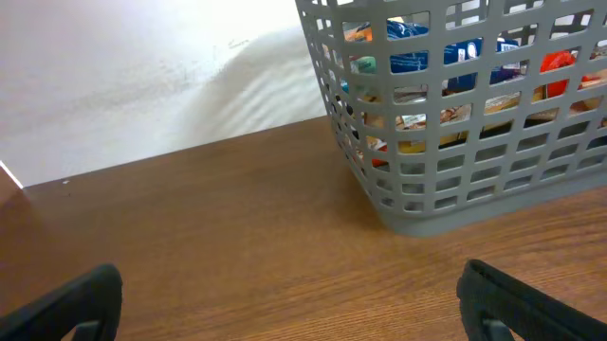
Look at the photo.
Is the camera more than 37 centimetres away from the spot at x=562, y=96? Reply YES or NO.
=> NO
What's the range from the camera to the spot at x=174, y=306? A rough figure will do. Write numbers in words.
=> thirty-one centimetres
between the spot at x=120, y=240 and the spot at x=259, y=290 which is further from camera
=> the spot at x=120, y=240
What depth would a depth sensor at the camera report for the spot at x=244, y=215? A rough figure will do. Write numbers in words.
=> forty-one centimetres
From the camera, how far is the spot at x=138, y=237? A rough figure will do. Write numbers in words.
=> forty-one centimetres
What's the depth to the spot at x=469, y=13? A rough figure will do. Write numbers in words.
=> forty-four centimetres
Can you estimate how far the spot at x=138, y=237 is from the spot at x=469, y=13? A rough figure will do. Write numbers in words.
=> fifty-six centimetres
